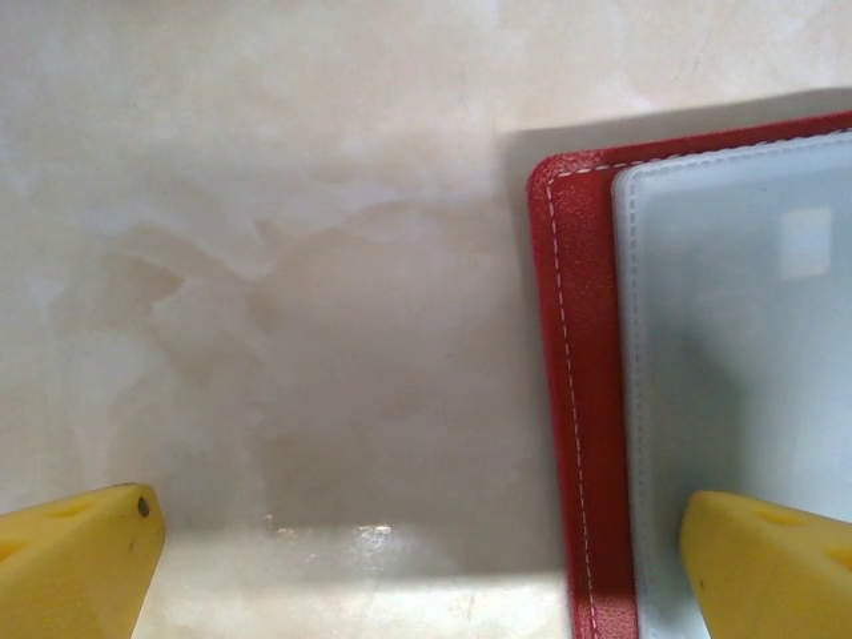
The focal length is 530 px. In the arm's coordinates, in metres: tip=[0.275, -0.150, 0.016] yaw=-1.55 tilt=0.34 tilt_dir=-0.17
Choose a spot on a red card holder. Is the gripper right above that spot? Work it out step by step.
Red card holder: pixel (569, 199)
Where the gripper would land: (419, 500)
Error right in the image ≈ 0.024 m
Error up in the image ≈ 0.056 m
Image right, in the arm's axes = (cos(yaw), sin(yaw)) = (cos(-1.55), sin(-1.55)) = (0.021, -1.000)
Image up, in the arm's axes = (-sin(yaw), cos(yaw)) = (1.000, 0.021)
Move = error right × image right + error up × image up = 0.024 × (0.021, -1.000) + 0.056 × (1.000, 0.021) = (0.057, -0.023) m
Goal = tip + move = (0.275, -0.150) + (0.057, -0.023) = (0.332, -0.173) m
Length of the move = √(0.057² + (-0.023)²) = 0.061 m
Lined up (within 0.02 m)? 0.061 ≥ 0.02, so no
